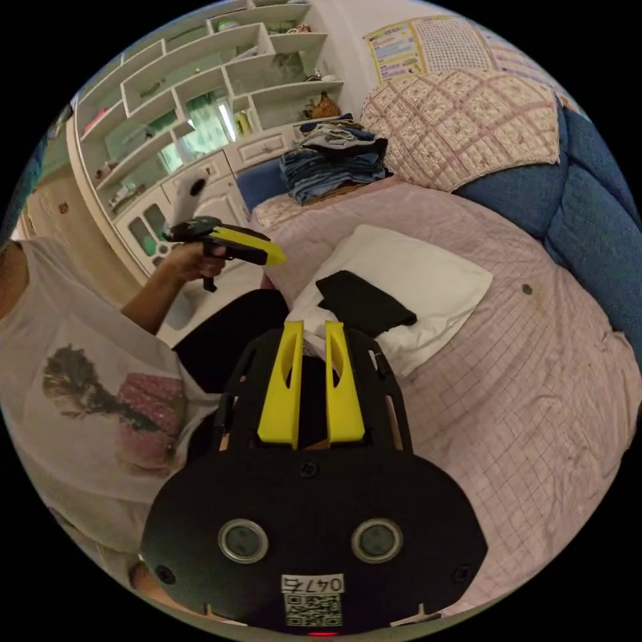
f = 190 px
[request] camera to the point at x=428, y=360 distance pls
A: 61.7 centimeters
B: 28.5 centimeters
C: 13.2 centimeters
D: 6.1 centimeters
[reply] B
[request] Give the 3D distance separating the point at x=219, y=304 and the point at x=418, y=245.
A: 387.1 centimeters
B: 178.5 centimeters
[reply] B
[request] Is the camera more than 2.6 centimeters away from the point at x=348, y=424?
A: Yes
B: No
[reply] A
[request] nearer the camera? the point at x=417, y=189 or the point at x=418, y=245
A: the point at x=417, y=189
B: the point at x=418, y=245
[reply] B
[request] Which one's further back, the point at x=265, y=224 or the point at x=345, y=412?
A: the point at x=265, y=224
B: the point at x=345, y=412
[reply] A
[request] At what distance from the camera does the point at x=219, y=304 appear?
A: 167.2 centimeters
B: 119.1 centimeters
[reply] A
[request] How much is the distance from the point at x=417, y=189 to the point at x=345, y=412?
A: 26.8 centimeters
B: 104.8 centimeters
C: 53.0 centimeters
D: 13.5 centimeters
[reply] B
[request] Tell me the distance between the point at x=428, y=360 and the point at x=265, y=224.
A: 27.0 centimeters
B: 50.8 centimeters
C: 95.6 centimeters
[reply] C
